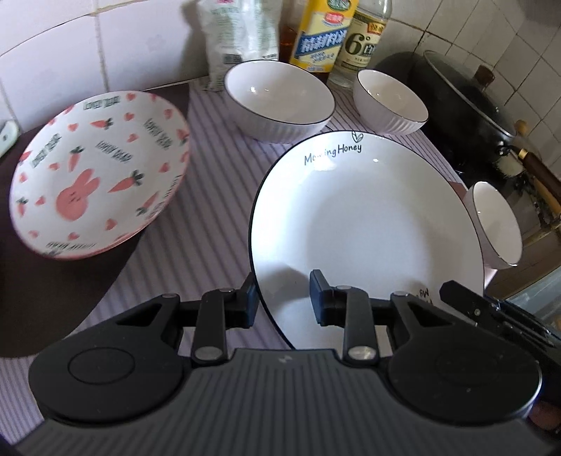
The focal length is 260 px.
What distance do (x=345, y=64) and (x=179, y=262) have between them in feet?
1.213

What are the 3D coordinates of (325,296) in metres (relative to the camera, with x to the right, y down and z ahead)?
(0.018, 0.033, 0.106)

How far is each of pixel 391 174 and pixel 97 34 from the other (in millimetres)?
362

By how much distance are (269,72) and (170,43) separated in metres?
0.140

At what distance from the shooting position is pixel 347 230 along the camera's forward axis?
0.194 m

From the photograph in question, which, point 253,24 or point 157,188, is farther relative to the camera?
point 253,24

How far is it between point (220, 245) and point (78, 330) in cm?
15.1

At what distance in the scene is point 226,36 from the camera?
0.255 meters

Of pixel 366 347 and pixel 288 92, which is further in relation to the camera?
pixel 288 92

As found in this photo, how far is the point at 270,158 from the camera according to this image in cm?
27.8

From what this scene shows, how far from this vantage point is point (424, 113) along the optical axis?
0.320 metres

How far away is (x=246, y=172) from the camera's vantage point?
0.856 feet

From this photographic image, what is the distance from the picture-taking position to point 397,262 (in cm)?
19.3

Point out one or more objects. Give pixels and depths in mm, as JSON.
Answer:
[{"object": "pink bunny-and-carrot plate", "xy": [95, 175], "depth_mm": 208}, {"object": "white bag", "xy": [238, 35], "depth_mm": 259}, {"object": "white plate", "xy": [365, 210], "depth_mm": 205}]

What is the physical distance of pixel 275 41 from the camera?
0.295m

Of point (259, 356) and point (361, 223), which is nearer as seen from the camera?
point (259, 356)

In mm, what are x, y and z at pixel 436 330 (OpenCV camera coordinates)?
(47, 34, 64)

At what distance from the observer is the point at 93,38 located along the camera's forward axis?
19.0 centimetres
